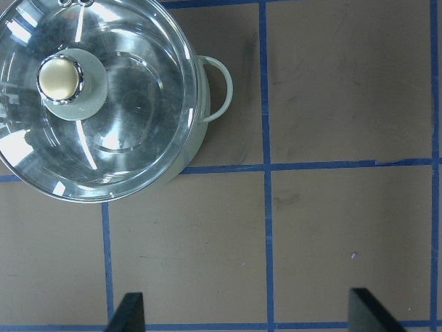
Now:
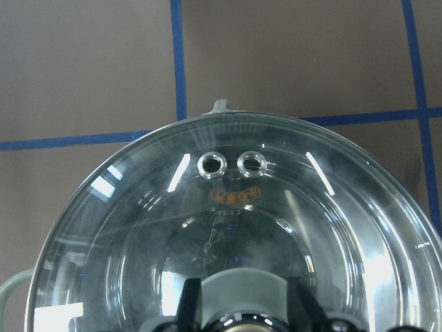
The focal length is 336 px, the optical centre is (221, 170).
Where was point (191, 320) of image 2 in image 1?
on the gripper
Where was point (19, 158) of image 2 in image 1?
out of view
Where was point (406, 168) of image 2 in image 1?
[245, 38]
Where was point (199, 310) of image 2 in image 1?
on the gripper
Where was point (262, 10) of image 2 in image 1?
out of view
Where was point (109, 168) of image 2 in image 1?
[16, 8]
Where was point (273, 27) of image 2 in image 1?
out of view
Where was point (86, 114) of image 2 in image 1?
out of view
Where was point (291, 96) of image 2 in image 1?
out of view
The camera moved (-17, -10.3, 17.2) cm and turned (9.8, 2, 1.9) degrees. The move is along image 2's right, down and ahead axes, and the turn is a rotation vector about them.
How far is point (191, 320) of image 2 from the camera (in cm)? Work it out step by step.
Same point in image 1: it moves with the camera, so can't triangulate
Depth: about 11.6 cm
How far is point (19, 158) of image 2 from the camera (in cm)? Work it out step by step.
Same point in image 1: out of view, so can't triangulate
Depth: about 33.8 cm
